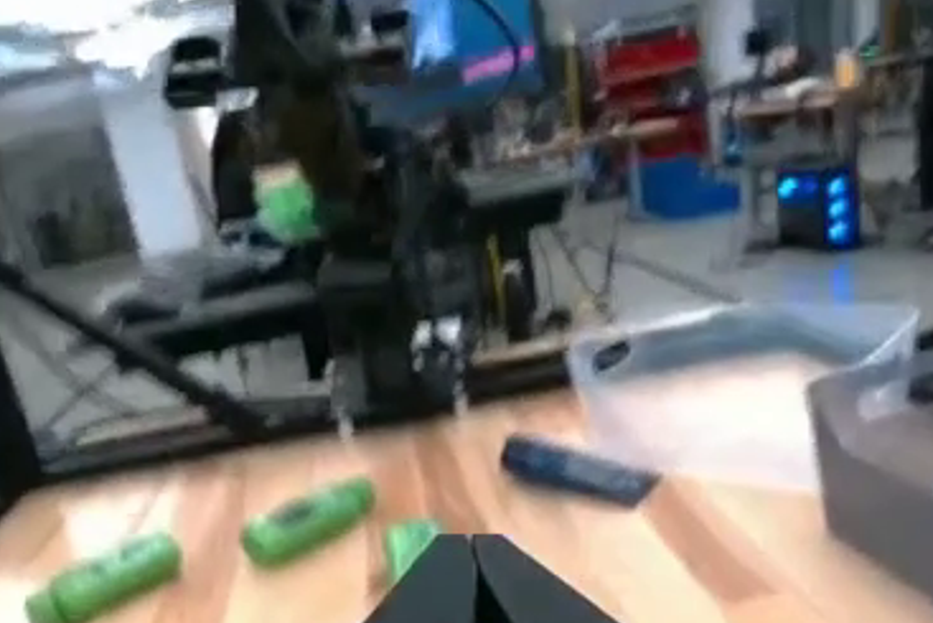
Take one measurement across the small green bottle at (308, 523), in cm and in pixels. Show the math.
Actual size ≈ 9.9 cm
Endpoints: (248, 551), (373, 494)
Size in pixels = √((373 - 248)² + (551 - 494)²) = 137 px
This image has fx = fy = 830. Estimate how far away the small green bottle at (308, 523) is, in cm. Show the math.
Depth = focal length × actual size / size in pixels = 830 × 9.9 / 137 = 60.0 cm
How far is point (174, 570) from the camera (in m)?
0.549
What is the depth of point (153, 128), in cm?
411.4
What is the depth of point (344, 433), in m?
0.739
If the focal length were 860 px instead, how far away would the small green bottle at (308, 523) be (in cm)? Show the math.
Depth = focal length × actual size / size in pixels = 860 × 9.9 / 137 = 62.1 cm
